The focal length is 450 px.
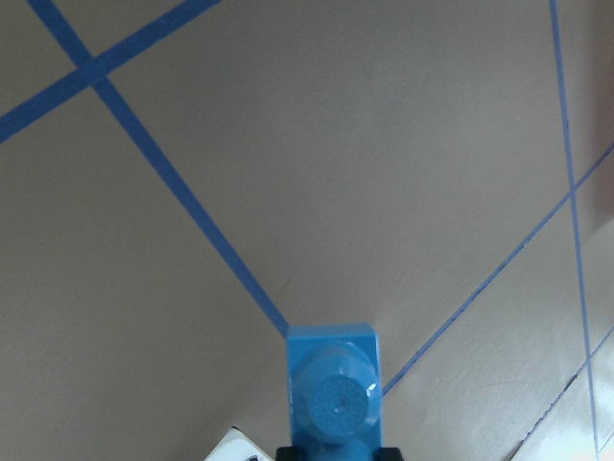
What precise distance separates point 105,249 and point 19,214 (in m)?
0.048

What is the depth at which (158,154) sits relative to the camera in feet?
0.880

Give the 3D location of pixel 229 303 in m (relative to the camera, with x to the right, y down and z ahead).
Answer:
(-0.057, 0.051, 0.329)

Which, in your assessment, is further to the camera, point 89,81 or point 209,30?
point 209,30

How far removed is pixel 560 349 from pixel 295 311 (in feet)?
1.784

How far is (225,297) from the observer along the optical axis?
0.325 meters

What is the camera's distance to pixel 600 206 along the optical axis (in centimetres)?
62.6

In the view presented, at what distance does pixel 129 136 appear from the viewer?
0.256 metres

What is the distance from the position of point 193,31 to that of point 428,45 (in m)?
0.195

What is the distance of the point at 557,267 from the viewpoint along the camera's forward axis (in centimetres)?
61.0

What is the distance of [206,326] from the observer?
1.063 feet

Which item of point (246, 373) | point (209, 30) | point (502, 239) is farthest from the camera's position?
point (502, 239)

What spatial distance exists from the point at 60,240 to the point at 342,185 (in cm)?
20.0

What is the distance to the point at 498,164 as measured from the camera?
46.1cm

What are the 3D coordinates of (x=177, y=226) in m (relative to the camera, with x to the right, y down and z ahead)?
(-0.084, -0.004, 0.288)

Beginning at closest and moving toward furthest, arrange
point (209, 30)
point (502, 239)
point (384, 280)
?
point (209, 30)
point (384, 280)
point (502, 239)

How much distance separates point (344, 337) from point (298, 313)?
215 millimetres

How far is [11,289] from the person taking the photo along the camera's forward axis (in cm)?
24.7

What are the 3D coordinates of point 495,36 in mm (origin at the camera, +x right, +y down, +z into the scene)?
(168, -177, 399)

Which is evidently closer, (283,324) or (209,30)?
(209,30)

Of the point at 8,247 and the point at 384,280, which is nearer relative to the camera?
the point at 8,247

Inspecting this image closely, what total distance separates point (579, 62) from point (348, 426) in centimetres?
51.2

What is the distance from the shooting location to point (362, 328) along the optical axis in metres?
0.167
